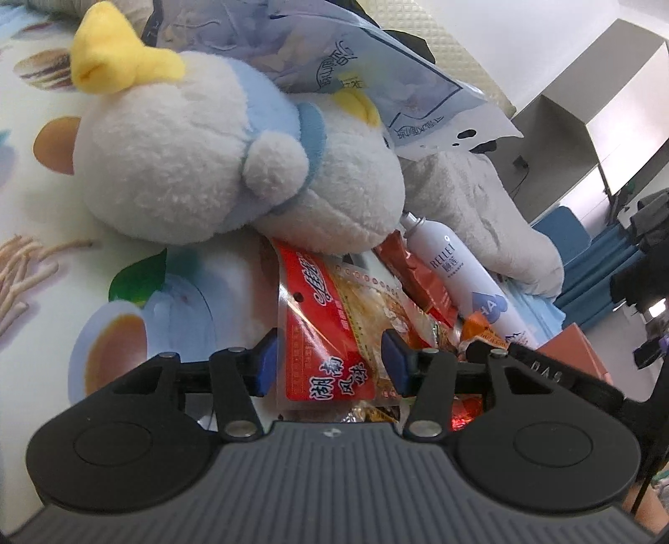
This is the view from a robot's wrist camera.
Compared with the grey cabinet near (576, 121), is the point at (98, 344) closer to the camera?
yes
Now find how far the point at (556, 101) is from the grey cabinet near (576, 121). Give it in m. Roughly is fine. Answer in a sentence.
The distance from the grey cabinet near (576, 121) to the point at (556, 101) is 0.21 metres.
Find the real distance, not the image one, between the point at (351, 13) and the point at (98, 344). Give it in m. Roughly is fine. Answer in a sentence.
The distance from the point at (351, 13) to the point at (98, 344) is 0.20 metres.
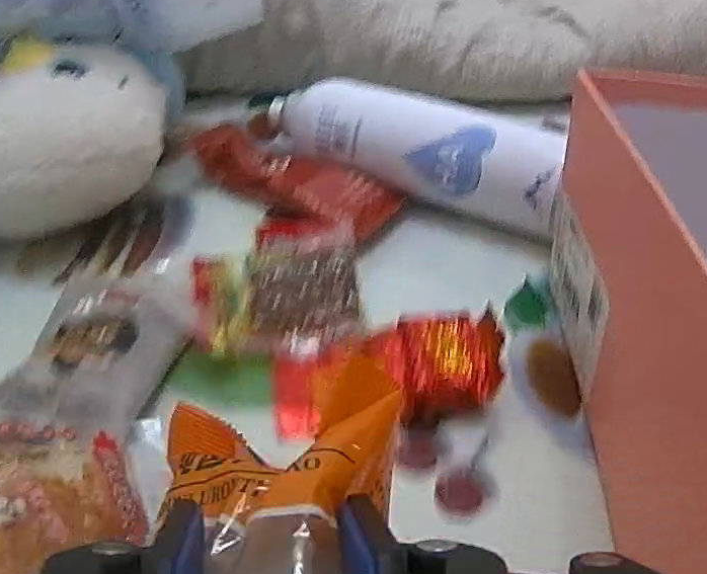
Compared with the point at (527, 511), is the orange box near (690, 356) closer to the camera?
yes
Now find how far the orange box near (690, 356) is from the point at (166, 235). Give it in m. Roughly is fine. Answer in a sentence.
The distance from the point at (166, 235) to the orange box near (690, 356) is 0.30 metres.
Find the real distance, not the image one, between the point at (678, 444) and the white spray can near (437, 155). Give it in m. Roughly is fine. Answer in a sentence.
The distance from the point at (678, 444) to the white spray can near (437, 155) is 0.24 metres.
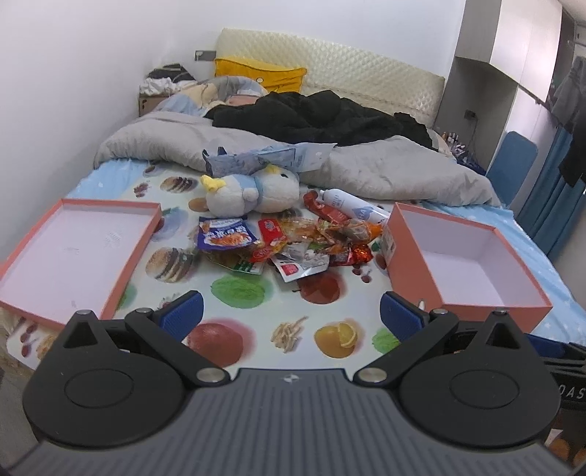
Compared with the blue-and-purple packet near (224, 234), is the deeper pink box near (473, 264) closer to the camera?
no
Now find how far the deeper pink box near (473, 264) is from the blue-and-purple packet near (224, 234). Give it in m. Roughly is fine. Answer in a sentence.
The distance from the blue-and-purple packet near (224, 234) to the deeper pink box near (473, 264) is 0.66 metres.
Find the real distance, not the image one, between the fruit-printed mat near (256, 315) and the yellow pillow near (256, 71). Give it in m. Roughly is fine. Answer in a sentence.
The distance from the fruit-printed mat near (256, 315) to the yellow pillow near (256, 71) is 1.79 metres.
